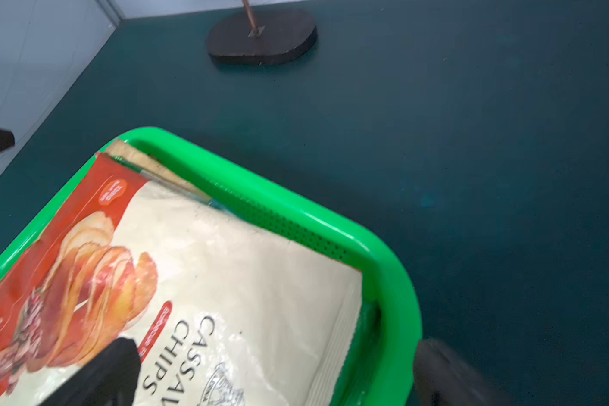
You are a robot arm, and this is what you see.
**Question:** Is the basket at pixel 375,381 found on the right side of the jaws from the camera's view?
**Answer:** Yes.

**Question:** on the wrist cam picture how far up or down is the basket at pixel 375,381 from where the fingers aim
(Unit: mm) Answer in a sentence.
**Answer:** To bring the jaws onto the basket at pixel 375,381 vertically in the wrist view, the gripper should travel 96 millimetres down.

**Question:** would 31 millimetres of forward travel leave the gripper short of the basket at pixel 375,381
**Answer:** Yes.

